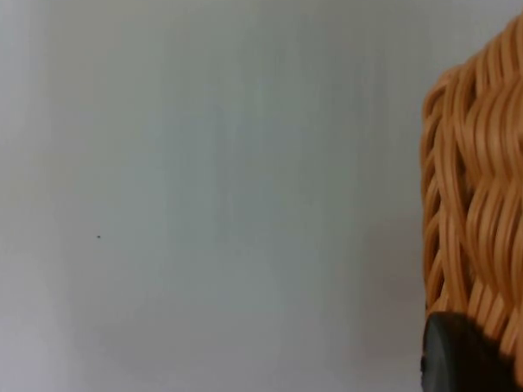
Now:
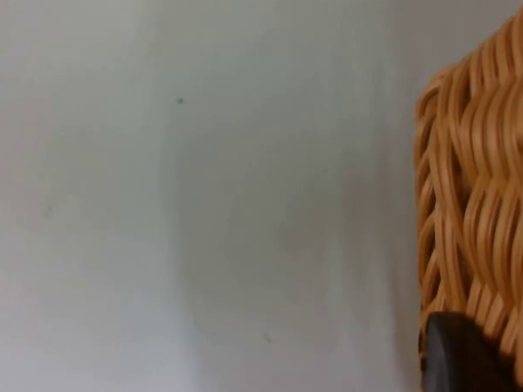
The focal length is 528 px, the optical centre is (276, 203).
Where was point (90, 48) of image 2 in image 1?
out of view
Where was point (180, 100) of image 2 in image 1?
out of view
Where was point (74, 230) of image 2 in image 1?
out of view
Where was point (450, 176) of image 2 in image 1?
moved
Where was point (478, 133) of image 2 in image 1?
moved
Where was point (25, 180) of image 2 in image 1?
out of view
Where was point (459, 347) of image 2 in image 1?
on the gripper
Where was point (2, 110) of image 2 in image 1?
out of view
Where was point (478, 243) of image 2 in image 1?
moved
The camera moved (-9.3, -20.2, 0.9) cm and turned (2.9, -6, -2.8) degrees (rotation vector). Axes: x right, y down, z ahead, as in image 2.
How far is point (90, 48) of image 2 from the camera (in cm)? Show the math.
Match in image 1: out of view, so can't triangulate
Depth ≈ 16.1 cm
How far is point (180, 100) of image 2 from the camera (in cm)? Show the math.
Match in image 1: out of view, so can't triangulate
Depth ≈ 17.0 cm
